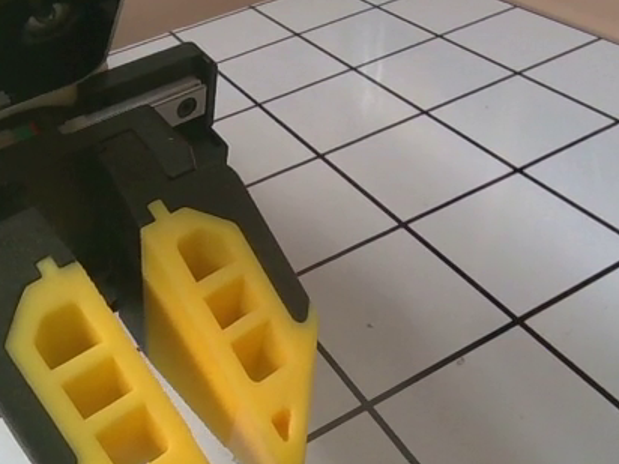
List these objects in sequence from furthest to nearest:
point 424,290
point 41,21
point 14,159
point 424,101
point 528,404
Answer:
point 424,101, point 424,290, point 528,404, point 14,159, point 41,21

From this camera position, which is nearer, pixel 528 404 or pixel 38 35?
pixel 38 35

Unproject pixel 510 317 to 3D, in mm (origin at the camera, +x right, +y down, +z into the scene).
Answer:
(110, 48, 337)

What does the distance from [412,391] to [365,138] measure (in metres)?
0.234

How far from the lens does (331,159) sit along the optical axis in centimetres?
46.1

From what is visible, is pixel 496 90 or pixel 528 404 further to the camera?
pixel 496 90

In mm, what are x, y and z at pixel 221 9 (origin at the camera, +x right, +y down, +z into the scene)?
(-110, -274, 753)

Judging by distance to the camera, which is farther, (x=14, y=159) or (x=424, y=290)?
(x=424, y=290)

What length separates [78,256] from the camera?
0.143 m

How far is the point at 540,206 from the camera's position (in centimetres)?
40.7

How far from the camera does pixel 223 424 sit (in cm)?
12.5

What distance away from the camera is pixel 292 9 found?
685 mm

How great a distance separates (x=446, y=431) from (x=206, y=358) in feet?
0.656

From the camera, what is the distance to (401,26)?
2.070ft

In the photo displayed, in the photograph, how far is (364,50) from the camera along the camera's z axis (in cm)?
59.7

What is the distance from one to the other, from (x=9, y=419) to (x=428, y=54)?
546 millimetres

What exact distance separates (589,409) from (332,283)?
0.150m

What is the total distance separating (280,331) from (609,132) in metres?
0.418

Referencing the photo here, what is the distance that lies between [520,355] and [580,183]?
0.523ft

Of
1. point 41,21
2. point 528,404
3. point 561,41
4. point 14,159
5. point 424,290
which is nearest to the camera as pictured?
point 41,21

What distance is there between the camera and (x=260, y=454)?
0.112 m

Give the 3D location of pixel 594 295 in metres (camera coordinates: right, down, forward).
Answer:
(0.158, 0.036, 0.347)

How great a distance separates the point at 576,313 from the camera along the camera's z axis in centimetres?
33.8
